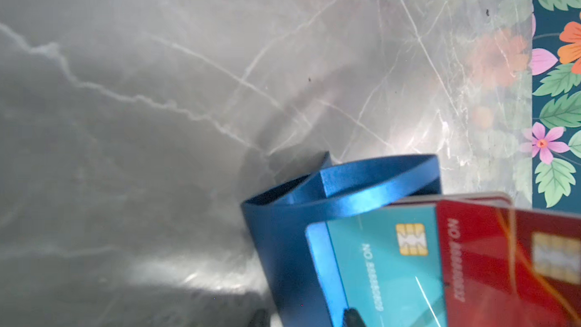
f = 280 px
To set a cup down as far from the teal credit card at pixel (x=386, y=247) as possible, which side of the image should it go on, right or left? left
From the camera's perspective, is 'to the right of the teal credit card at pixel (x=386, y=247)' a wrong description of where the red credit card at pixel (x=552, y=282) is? no
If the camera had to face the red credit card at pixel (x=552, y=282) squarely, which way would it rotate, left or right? right
